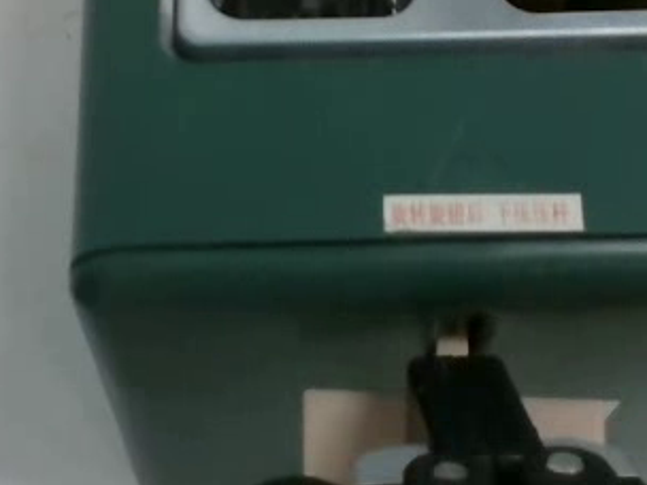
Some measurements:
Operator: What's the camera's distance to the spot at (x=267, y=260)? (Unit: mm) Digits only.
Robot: 195
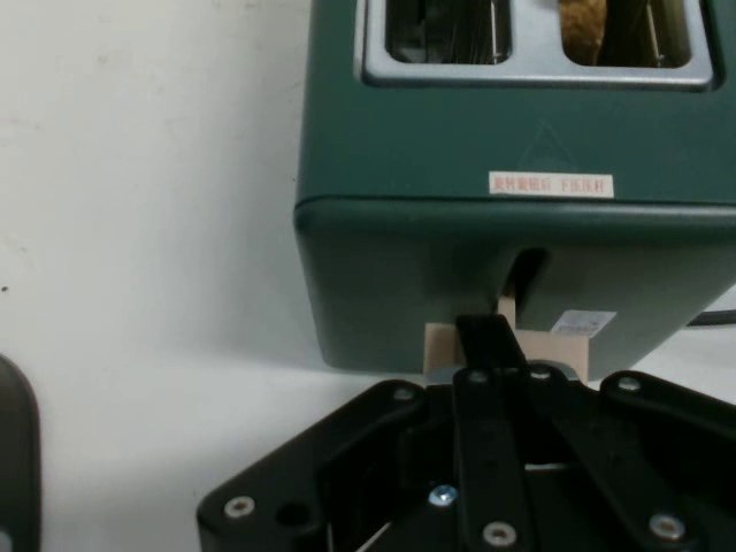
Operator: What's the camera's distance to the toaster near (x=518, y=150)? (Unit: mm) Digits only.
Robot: 175
